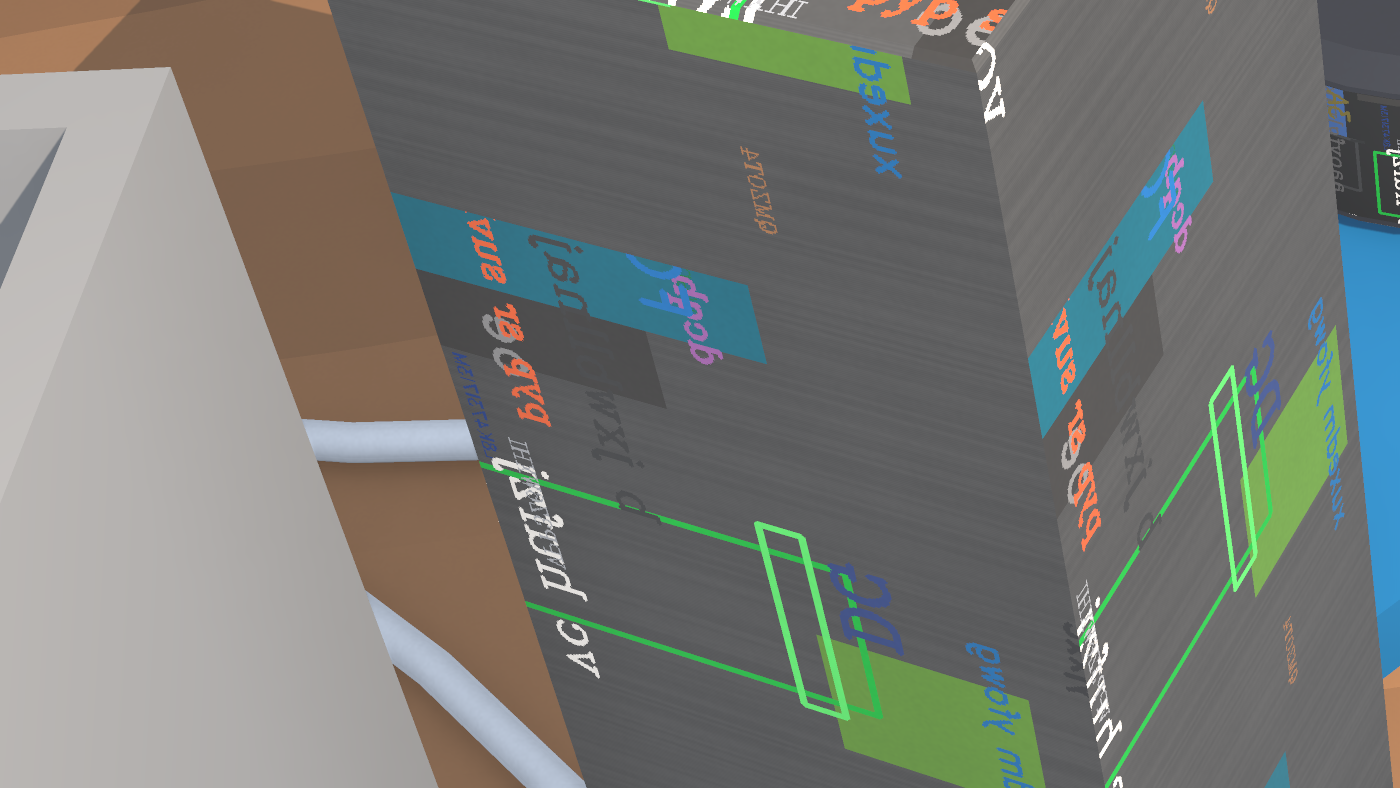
(1) Compute the depth of point (337, 602) in camera coordinates. In cm, please. Leave out the unit.
Solution: 45.2
(2) How much is the distance from point (1166, 435) to point (255, 649) (cm)? Leave out the unit.
Solution: 10.6
(3) the depth at point (737, 482) (cm)? Leave out the unit.
Solution: 40.4
(4) How far is point (255, 649) from me, looking through this camera (cm)? Leave out the unit.
Solution: 42.5
(5) Distance of point (1161, 342) from the lens (cm)? Leave out the unit.
Solution: 39.2
(6) How far does point (826, 280) lie from the point of view of this shot (cm)? Leave out the unit.
Solution: 37.1
(7) Compute the depth of point (1166, 435) in camera coordinates. In cm, please. Leave out the unit.
Solution: 39.9
